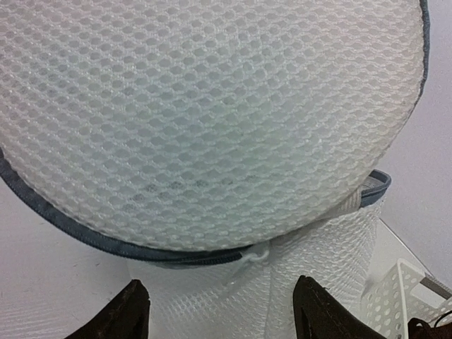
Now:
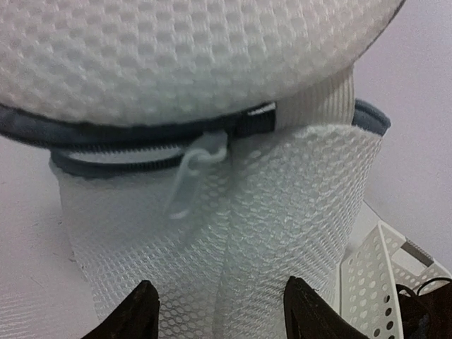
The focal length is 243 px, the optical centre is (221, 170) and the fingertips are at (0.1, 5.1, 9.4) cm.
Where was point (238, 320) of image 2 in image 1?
out of view
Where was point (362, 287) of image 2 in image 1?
[378, 313]
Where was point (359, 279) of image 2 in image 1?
[375, 306]
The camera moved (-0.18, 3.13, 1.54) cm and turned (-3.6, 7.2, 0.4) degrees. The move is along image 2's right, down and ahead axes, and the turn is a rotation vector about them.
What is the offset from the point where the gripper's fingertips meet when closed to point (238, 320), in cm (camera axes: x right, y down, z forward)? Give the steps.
Match in image 1: out of view, so can't triangulate
Depth by eye ≈ 8.7 cm
Right of the camera ≈ 0.7 cm
Down from the camera ≈ 6.2 cm
From the fingertips = (right, down, depth) - fingertips = (0.7, 6.2, 8.7) - (0.1, 5.1, 9.4) = (0.6, 1.1, -0.7) cm
Would the fingertips close on that exact spot? yes
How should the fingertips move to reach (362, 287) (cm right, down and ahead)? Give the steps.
Match in image 1: (378, 313)
Lens distortion: too large to triangulate
Depth by eye ≈ 21.4 cm
Right of the camera ≈ 15.5 cm
Down from the camera ≈ 12.8 cm
From the fingertips = (right, down, depth) - fingertips = (15.5, 12.8, 21.4) - (0.1, 5.1, 9.4) = (15.4, 7.7, 12.0) cm
Would the fingertips close on that exact spot? no
